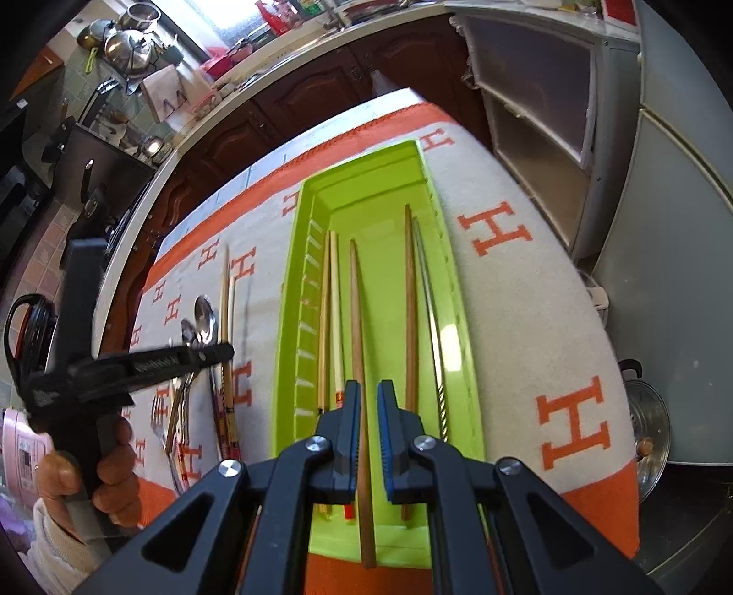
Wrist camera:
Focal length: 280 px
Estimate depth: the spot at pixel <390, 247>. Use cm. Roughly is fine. Roughly 22 cm
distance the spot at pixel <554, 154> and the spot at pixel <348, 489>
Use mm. Roughly 812 mm
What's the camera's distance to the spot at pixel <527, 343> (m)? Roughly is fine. Roughly 0.15 m
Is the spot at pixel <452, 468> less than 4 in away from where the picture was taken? Yes
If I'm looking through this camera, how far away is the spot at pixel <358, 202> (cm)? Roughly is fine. Roughly 26 cm
